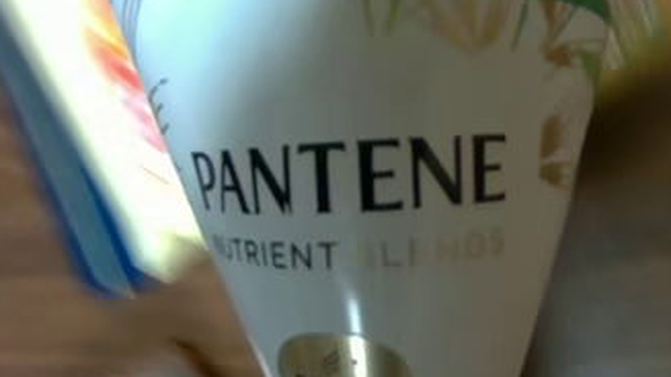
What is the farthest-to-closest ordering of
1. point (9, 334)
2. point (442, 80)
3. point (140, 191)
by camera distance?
point (9, 334) > point (140, 191) > point (442, 80)

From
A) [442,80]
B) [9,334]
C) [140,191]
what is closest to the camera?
[442,80]

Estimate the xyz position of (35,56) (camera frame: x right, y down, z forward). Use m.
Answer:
(-0.068, -0.030, 0.161)

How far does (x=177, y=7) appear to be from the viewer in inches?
2.42

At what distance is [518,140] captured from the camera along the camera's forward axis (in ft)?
0.187

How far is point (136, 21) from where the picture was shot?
0.222 ft

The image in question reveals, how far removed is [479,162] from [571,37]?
0.049 feet

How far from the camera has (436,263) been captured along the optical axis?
56 millimetres

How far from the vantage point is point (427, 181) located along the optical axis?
5.5 centimetres

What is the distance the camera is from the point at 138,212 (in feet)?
0.531

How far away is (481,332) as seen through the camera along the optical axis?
0.190ft

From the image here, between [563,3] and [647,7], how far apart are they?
2.86 inches

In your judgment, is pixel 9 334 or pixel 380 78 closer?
pixel 380 78

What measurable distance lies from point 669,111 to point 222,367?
0.382ft

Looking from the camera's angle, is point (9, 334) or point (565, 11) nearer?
point (565, 11)

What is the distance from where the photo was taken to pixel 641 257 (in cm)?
12.8

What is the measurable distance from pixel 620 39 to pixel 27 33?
0.426 ft

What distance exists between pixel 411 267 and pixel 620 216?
3.47 inches

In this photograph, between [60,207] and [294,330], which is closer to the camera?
[294,330]

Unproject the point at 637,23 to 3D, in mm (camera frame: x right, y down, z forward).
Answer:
(56, -31, 119)

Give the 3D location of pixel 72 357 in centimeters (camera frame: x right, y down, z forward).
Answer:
(-6.7, 4.4, 17.9)

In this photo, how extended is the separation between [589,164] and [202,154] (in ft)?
0.295

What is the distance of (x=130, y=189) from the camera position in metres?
0.161
